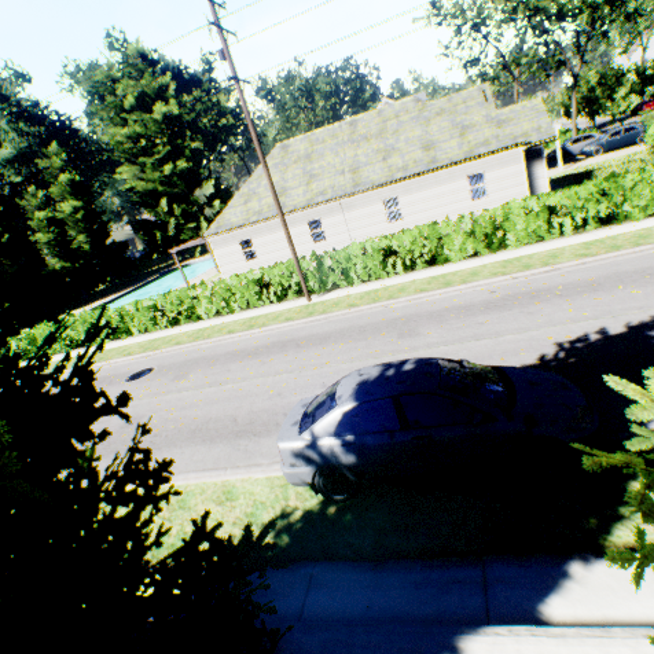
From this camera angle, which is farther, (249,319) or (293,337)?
(249,319)

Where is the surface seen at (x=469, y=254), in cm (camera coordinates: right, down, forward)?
(570, -288, 1750)

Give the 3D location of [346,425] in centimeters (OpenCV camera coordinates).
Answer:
(31, 151, 675)

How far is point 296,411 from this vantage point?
7975 mm

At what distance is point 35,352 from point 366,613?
2639 centimetres

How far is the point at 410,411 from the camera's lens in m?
6.49

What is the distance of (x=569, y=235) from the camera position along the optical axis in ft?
54.9

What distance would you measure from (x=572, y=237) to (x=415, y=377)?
43.2ft

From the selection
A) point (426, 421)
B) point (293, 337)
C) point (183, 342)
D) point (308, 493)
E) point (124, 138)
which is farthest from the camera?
point (124, 138)

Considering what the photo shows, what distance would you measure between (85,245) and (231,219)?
1194 inches

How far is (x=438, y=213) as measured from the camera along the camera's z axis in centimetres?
2622

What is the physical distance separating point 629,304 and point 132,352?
18.9m

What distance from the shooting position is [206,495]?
8.34m

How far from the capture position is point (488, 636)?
3851mm

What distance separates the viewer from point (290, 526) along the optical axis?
6.90 metres

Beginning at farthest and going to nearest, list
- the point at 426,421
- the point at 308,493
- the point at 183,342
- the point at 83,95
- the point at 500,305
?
1. the point at 83,95
2. the point at 183,342
3. the point at 500,305
4. the point at 308,493
5. the point at 426,421

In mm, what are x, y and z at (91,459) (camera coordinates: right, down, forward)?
(-2592, 1461, 4886)

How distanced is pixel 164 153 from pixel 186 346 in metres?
42.6

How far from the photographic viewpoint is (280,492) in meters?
7.74

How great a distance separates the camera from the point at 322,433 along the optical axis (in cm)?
687

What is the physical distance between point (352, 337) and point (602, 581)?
9.81 meters

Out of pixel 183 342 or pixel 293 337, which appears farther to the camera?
pixel 183 342

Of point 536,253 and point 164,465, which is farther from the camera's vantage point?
point 536,253
